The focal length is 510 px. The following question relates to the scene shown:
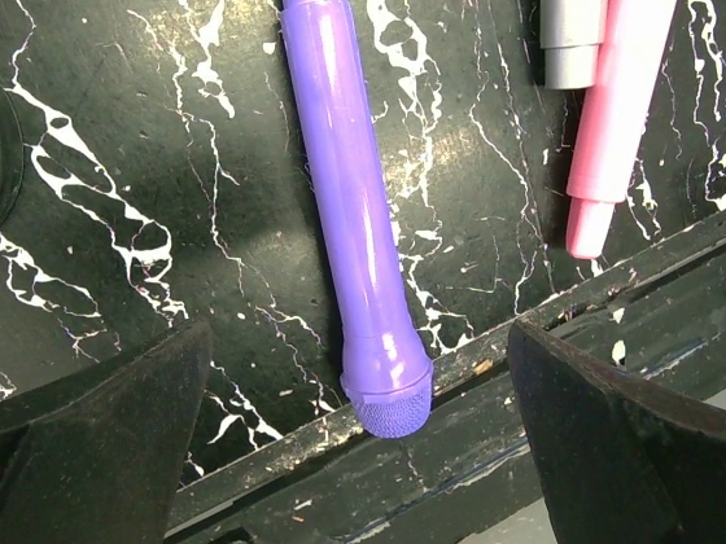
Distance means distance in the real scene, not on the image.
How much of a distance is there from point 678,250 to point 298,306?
0.873 ft

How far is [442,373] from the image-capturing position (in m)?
0.324

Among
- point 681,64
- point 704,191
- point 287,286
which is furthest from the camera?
point 704,191

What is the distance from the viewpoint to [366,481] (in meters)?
0.331

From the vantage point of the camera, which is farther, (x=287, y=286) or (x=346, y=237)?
(x=287, y=286)

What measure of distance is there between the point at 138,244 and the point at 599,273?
0.906 ft

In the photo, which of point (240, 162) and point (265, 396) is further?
point (265, 396)

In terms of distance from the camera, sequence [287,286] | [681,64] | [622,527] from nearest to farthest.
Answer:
[622,527]
[287,286]
[681,64]

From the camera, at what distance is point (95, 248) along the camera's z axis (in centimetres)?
23.7

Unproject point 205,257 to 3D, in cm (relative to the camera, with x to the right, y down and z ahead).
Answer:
(-7.8, -0.7, 25.3)

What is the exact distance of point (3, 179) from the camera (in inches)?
8.18

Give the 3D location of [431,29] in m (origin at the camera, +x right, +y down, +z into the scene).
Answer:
(0.034, -0.121, 0.251)

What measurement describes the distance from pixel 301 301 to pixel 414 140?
0.104 meters

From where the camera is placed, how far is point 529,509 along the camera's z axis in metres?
0.379

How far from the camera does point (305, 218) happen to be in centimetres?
26.2

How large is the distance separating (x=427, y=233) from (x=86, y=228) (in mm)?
172

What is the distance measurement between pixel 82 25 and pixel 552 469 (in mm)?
238

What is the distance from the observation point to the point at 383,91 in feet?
0.832

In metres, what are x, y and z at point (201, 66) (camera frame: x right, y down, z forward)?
(-0.073, -0.092, 0.227)

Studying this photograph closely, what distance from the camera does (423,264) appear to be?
0.951 feet

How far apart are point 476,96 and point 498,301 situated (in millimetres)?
122

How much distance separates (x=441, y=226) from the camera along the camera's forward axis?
286mm
